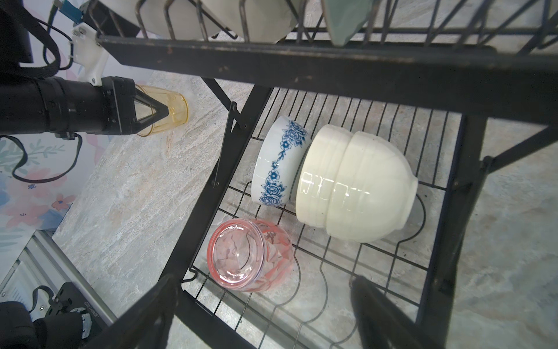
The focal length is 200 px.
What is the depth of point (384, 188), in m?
0.168
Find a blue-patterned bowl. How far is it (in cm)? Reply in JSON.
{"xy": [277, 163], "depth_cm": 20.7}
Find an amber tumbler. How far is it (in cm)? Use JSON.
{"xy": [173, 105], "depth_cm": 36.7}
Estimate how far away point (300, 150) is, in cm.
21.4
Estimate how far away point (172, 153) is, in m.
0.425
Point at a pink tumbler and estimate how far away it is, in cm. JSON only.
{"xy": [247, 254], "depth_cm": 18.9}
